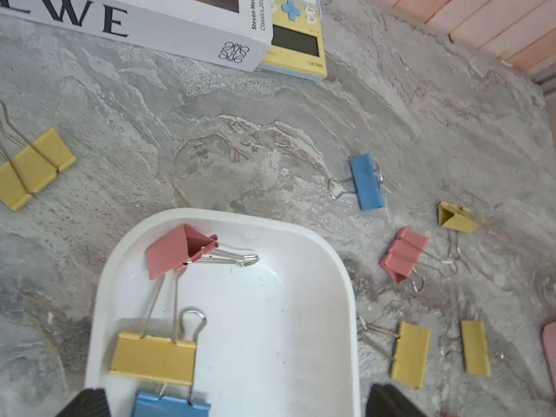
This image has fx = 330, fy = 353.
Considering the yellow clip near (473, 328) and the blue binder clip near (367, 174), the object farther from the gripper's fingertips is the yellow clip.
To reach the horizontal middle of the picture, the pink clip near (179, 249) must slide right.
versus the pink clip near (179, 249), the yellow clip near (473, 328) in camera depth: farther
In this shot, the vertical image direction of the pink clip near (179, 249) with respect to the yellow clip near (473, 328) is up.
